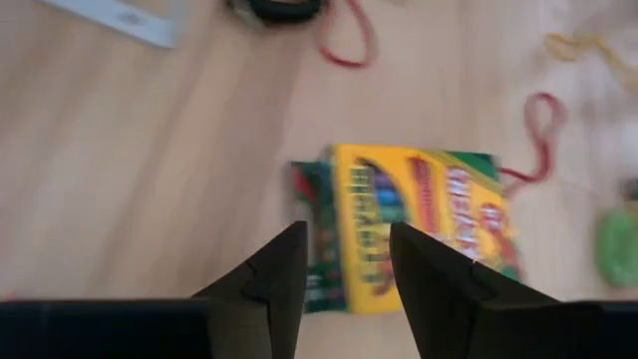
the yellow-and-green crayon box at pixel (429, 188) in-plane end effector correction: 0.041 m to the right, 0.000 m up
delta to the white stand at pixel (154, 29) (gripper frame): 0.091 m to the left, 0.072 m up, 0.073 m forward
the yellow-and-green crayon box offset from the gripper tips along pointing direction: 0.046 m
